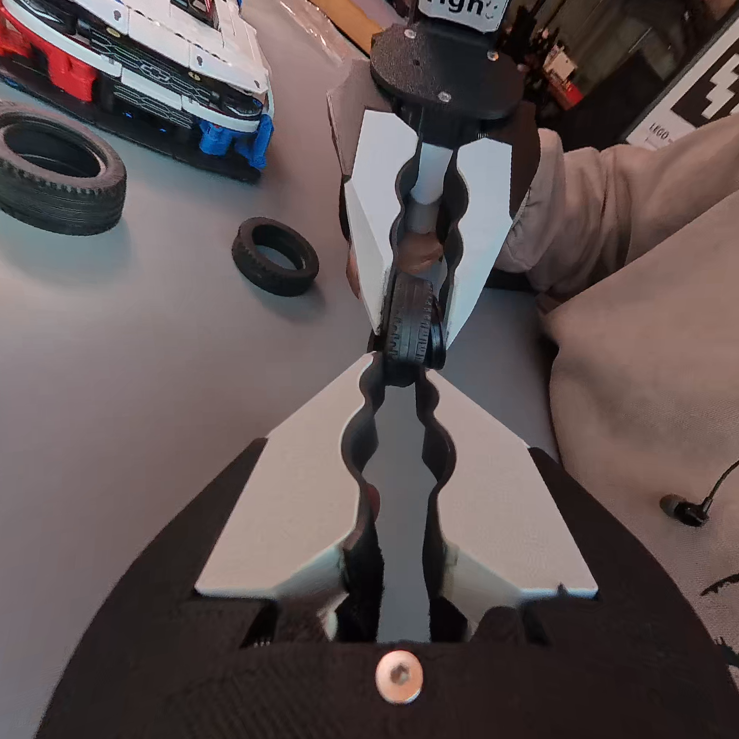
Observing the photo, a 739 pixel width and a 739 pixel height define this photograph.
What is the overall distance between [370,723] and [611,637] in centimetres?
3.7

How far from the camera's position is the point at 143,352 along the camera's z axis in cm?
15.7

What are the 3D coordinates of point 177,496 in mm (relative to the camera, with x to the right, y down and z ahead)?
(-62, 43, 132)

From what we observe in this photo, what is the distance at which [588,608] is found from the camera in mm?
56

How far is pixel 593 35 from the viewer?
4.793 m

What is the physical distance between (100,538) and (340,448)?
0.079 meters

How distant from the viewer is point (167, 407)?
149 mm

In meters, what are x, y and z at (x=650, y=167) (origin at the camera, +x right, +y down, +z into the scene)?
(0.252, -0.177, 0.351)

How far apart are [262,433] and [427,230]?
0.150 m

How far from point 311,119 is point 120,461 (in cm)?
33.4

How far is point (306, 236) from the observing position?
26.0 cm

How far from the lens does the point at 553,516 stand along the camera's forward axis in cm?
7.2

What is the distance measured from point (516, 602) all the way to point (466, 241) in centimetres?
13.5

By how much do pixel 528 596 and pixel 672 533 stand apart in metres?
0.202

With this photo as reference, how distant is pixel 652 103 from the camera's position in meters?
0.715

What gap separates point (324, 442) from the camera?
96 millimetres

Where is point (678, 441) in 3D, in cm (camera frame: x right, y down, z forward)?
(17.6, 4.2, 20.7)

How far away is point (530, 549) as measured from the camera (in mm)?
65
